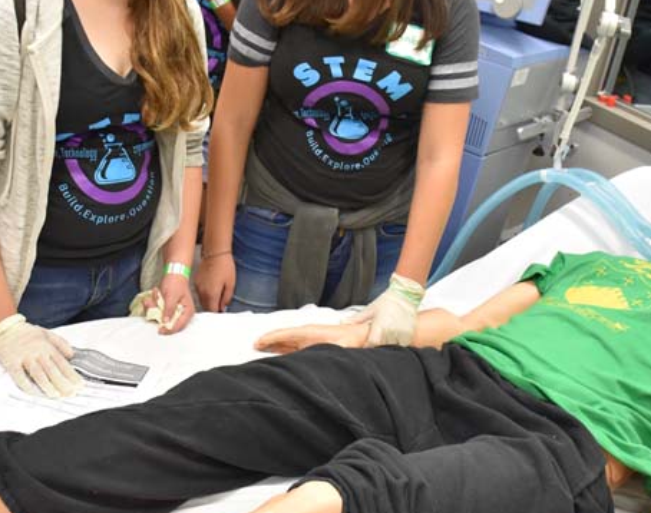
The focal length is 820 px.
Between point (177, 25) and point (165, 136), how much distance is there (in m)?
0.20

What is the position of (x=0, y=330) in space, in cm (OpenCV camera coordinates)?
(-54, 12, 136)

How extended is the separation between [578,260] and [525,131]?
638 millimetres

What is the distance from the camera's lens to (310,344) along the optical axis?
1.58 meters

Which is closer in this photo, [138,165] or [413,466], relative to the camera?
[413,466]

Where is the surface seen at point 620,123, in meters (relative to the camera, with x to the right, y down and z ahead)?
(0.93, -0.42, 2.57)

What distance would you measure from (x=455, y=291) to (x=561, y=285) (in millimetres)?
276

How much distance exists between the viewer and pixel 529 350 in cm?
151

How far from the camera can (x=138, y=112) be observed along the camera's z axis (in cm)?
136

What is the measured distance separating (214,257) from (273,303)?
0.59 ft

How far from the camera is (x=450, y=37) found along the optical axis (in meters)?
1.55

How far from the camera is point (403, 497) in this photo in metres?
1.15

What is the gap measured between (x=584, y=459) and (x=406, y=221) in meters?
0.66

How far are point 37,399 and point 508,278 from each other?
1.10 metres

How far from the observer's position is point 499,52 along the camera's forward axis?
84.4 inches

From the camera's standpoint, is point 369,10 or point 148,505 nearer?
point 148,505

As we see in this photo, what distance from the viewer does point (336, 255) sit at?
5.80 feet

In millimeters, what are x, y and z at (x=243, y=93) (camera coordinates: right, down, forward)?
(-168, -331, 1653)

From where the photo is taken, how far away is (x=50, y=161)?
1268mm

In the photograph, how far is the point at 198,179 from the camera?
62.6 inches
